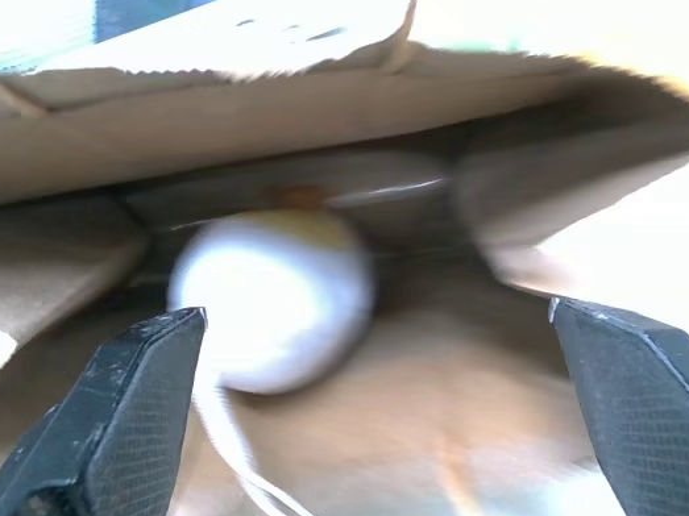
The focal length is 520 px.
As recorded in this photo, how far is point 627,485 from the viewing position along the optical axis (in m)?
0.080

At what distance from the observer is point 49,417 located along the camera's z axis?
65 mm

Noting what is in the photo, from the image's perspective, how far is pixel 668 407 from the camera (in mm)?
69

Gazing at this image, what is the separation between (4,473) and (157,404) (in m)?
0.021

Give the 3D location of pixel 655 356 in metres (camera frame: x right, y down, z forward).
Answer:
(0.043, 0.014, 0.072)

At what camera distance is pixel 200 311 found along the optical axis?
0.100 metres

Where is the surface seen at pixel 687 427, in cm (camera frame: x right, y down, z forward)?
(4.3, 2.1, 6.5)

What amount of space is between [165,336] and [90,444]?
2.5 centimetres

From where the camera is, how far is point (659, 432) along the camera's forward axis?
7.0cm

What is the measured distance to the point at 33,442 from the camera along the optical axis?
2.42 inches

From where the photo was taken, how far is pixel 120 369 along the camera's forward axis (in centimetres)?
7.0

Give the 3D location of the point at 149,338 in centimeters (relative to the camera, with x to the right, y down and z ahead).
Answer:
(-3.0, 1.2, 7.8)

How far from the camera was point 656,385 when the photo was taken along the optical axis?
7.1 cm

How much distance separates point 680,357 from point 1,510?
8.5cm

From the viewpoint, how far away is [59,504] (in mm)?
55
